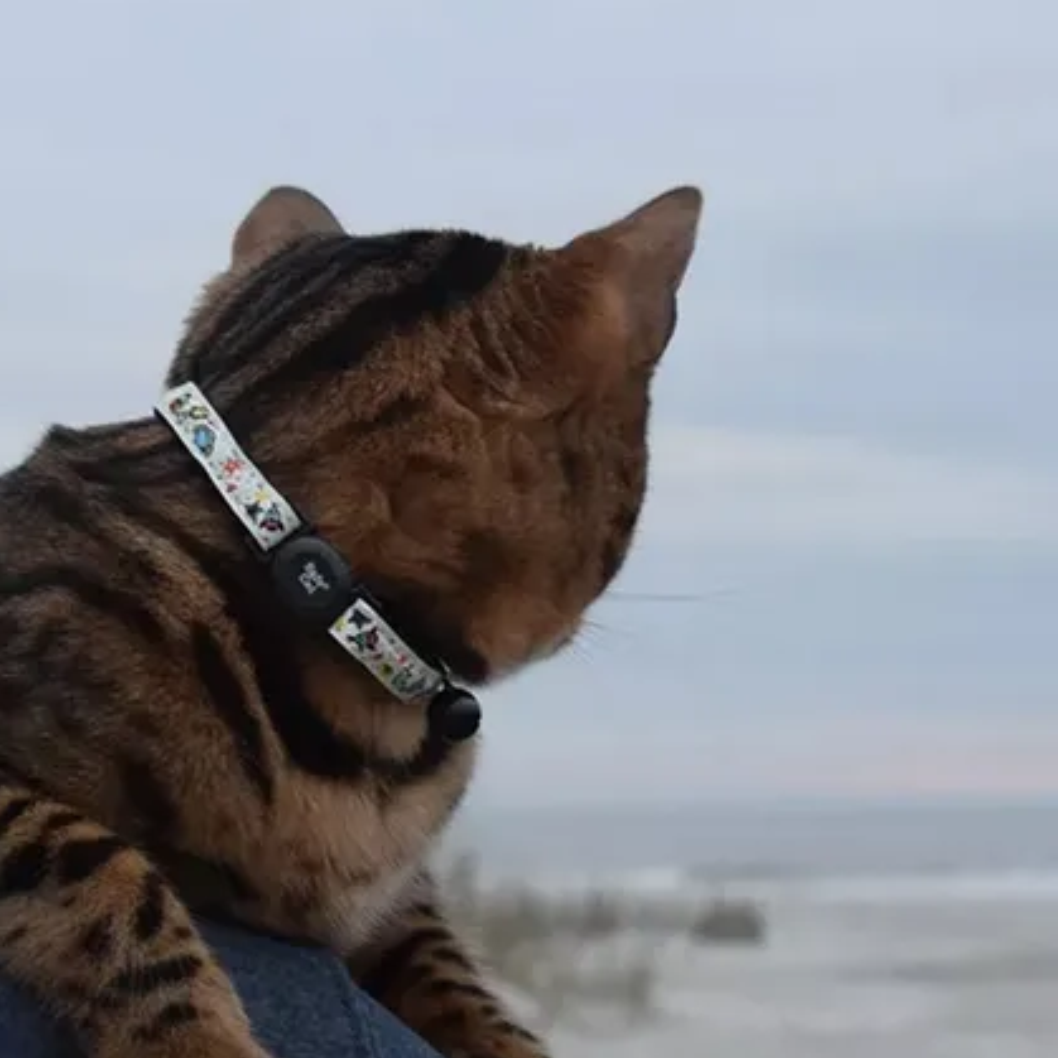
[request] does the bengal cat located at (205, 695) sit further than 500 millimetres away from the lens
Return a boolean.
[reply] True
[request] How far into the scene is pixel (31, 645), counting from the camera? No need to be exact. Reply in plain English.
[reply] Along the camera's viewing axis, pixel (31, 645) is 81 centimetres out.
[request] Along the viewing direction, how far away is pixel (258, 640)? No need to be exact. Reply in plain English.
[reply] The camera is separated from pixel (258, 640) by 81 centimetres.
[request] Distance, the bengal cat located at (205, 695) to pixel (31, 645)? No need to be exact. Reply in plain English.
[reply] In the real scene, the bengal cat located at (205, 695) and pixel (31, 645) are separated by 4 centimetres, point to point.
